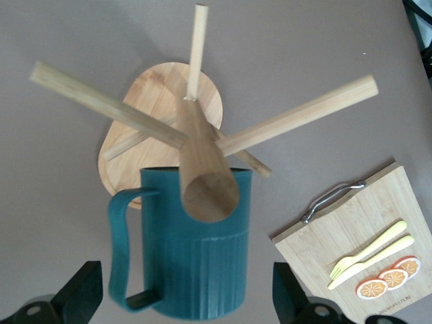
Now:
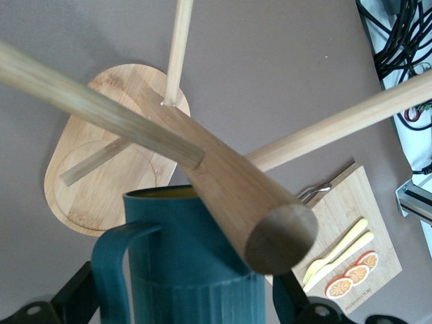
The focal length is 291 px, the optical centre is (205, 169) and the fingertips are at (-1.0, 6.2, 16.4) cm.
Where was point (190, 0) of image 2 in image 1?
[204, 15]
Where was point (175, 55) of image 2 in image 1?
[193, 59]
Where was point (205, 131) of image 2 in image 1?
[202, 122]
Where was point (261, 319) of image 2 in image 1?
[241, 274]
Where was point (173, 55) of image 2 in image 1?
[192, 59]
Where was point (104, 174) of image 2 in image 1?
[146, 156]
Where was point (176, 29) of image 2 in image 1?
[194, 38]
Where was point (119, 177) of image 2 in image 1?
[159, 160]
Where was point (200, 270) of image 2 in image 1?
[185, 226]
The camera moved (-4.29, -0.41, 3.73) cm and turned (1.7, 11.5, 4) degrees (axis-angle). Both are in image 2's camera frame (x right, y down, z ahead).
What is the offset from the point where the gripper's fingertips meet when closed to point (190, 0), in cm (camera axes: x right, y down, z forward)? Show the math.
In image 1: (204, 15)
Lens distortion: small
Without the rotation = (204, 15) rotated by (-1.7, -11.5, -4) degrees = (135, 25)
Disparity in x = 135 − 190 = -55 px
Pixels from centre = 135 − 205 = -70 px
Depth = (focal length × move right − pixels from centre × move ahead) / disparity = (291 × (-4.29) − (-70) × 3.73) / (-55) = (-1248.39 − (-261.1)) / (-55) = -987.29 / (-55) = 18.0 cm
Right of the camera ≈ -1.0 cm
Down from the camera ≈ -10.6 cm
From the fingertips = (right, down, depth) − fingertips = (-1.0, -10.6, 18.0) − (-1.0, 6.2, 16.4) = (0.0, -16.8, 1.6) cm
Would the fingertips close on that exact spot? no
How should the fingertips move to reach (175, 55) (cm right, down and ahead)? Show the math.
In image 1: (193, 59)
Lens distortion: small
Without the rotation = (193, 59) rotated by (-1.7, -11.5, -4) degrees = (126, 69)
Disparity in x = 126 − 175 = -49 px
Pixels from centre = 126 − 205 = -79 px
Depth = (focal length × move right − pixels from centre × move ahead) / disparity = (291 × (-4.29) − (-79) × 3.73) / (-49) = (-1248.39 − (-294.67)) / (-49) = -953.72 / (-49) = 19.5 cm
Right of the camera = (x − centre x) × depth / focal length = (175 − 205) × 19.5 / 291 = -2.0 cm
Down from the camera = (y − centre y) × depth / focal length = (55 − 169) × 19.5 / 291 = -7.6 cm
From the fingertips = (right, down, depth) − fingertips = (-2.0, -7.6, 19.5) − (-1.0, 6.2, 16.4) = (-1.0, -13.8, 3.1) cm
Would the fingertips close on that exact spot? no
